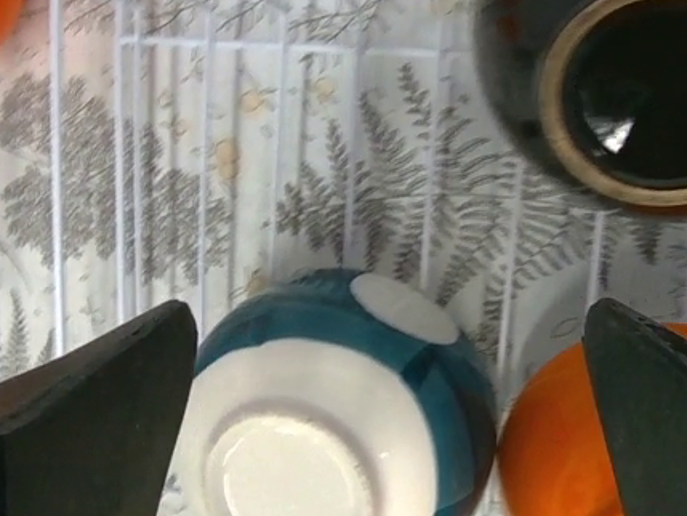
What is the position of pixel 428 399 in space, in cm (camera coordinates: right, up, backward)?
(2.6, -4.3, -21.1)

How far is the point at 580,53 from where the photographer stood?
0.475ft

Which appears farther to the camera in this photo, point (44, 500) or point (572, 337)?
point (572, 337)

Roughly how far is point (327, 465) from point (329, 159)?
0.418ft

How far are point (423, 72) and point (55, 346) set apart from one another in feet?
0.73

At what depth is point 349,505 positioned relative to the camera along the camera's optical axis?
0.675 ft

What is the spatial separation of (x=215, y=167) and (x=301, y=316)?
0.347 feet

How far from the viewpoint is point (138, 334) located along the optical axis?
0.397ft

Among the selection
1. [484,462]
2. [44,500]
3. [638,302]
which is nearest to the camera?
[44,500]

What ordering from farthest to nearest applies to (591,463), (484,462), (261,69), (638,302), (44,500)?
(261,69)
(638,302)
(484,462)
(591,463)
(44,500)

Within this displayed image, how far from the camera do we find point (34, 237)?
34.0 cm

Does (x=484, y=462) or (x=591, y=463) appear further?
(x=484, y=462)

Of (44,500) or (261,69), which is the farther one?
(261,69)

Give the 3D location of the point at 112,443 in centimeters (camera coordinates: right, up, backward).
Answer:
(-3.5, -2.8, -11.0)

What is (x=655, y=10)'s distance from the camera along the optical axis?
0.13 meters

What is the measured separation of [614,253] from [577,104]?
0.383 feet

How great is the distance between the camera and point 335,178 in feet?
0.93

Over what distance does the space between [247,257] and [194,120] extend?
0.206ft

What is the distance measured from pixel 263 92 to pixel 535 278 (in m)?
0.13

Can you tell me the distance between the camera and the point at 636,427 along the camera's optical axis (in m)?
0.12

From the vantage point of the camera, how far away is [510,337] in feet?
0.89

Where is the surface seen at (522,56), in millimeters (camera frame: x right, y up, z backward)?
(42, 47, -157)

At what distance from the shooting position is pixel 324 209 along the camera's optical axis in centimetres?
28.8
